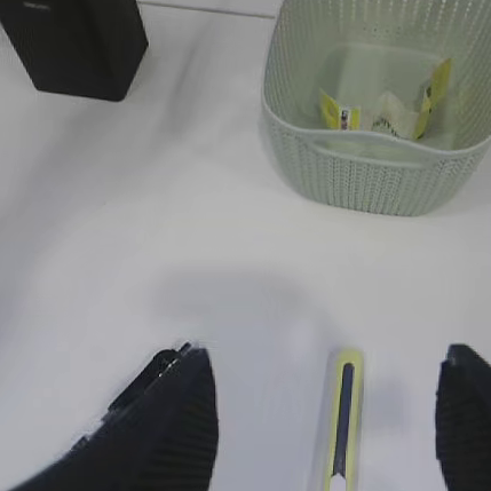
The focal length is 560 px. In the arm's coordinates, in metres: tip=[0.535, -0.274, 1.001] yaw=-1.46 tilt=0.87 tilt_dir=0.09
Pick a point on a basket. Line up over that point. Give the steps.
Basket: pixel (385, 164)
Going straight down, the gripper lands at: (310, 458)
Error right in the image ≈ 0.045 m
Error up in the image ≈ 0.159 m
Image right, in the arm's axes = (cos(yaw), sin(yaw)) = (cos(-1.46), sin(-1.46)) = (0.111, -0.994)
Image up, in the arm's axes = (-sin(yaw), cos(yaw)) = (0.994, 0.111)
Move = error right × image right + error up × image up = 0.045 × (0.111, -0.994) + 0.159 × (0.994, 0.111) = (0.163, -0.027) m
New position = tip + move = (0.535, -0.274) + (0.163, -0.027) = (0.698, -0.301) m
Length of the move = √(0.163² + (-0.027)²) = 0.165 m
Lined up to begin with (within 0.02 m)? 0.165 ≥ 0.02, so no
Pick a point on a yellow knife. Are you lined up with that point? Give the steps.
Yellow knife: pixel (341, 440)
Going straight down, the gripper lands at: (310, 458)
Error right in the image ≈ 0.018 m
Error up in the image ≈ 0.008 m
Image right, in the arm's axes = (cos(yaw), sin(yaw)) = (cos(-1.46), sin(-1.46)) = (0.111, -0.994)
Image up, in the arm's axes = (-sin(yaw), cos(yaw)) = (0.994, 0.111)
Move = error right × image right + error up × image up = 0.018 × (0.111, -0.994) + 0.008 × (0.994, 0.111) = (0.010, -0.017) m
New position = tip + move = (0.535, -0.274) + (0.010, -0.017) = (0.545, -0.291) m
Length of the move = √(0.010² + (-0.017)²) = 0.01972 m
Lined up (within 0.02 m)? 0.01972 < 0.02, so yes
